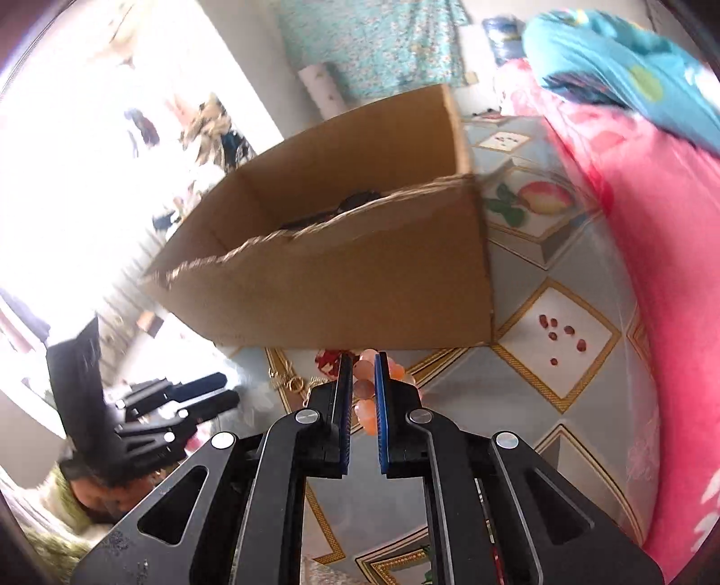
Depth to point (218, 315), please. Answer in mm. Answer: 181 mm.
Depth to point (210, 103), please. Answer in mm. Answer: 1678 mm.
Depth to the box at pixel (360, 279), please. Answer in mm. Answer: 117 mm.
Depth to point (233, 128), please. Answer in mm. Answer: 1735 mm.
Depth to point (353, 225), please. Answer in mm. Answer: 93 mm.
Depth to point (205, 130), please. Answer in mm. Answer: 1599 mm.
